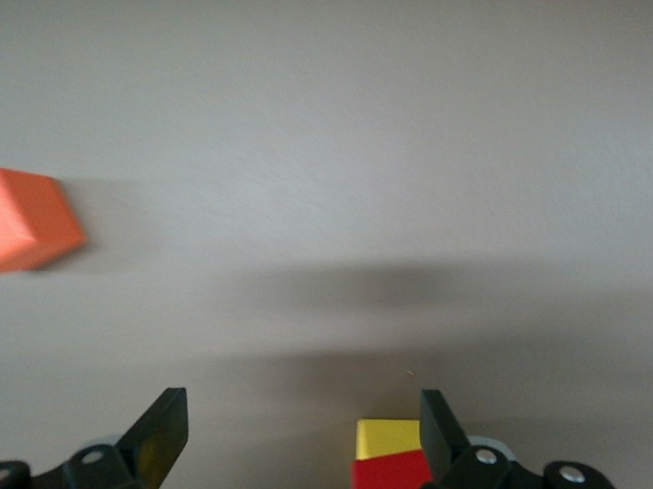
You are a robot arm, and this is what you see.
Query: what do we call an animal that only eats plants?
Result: a herbivore
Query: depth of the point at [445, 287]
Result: Estimated at 27.0 cm.
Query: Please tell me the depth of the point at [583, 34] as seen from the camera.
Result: I'd say 25.5 cm.
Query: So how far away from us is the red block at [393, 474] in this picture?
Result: I'd say 21.4 cm.
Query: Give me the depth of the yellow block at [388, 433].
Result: 26.2 cm or so.
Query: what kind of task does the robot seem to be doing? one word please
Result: stacking
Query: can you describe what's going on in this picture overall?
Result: it's a close view of a plain grey surface with a few brightly coloured blocks at the edges of the frame. two black gripper fingers poke in from the bottom, and soft shadows fall across the surface.
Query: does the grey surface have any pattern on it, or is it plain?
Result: plain, with soft shadows
